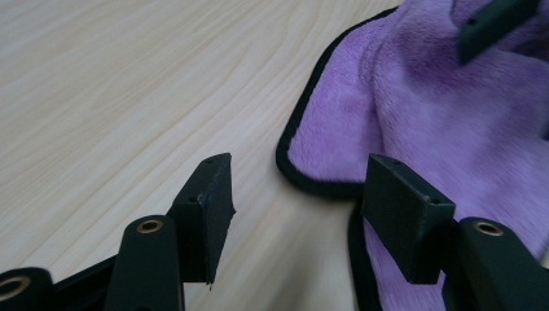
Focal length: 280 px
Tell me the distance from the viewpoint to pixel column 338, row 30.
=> about 23.5 cm
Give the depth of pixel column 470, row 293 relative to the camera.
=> about 6.2 cm
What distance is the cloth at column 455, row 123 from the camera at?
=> about 16.1 cm
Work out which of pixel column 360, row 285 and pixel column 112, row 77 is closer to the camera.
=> pixel column 360, row 285
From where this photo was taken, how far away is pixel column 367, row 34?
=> about 20.7 cm
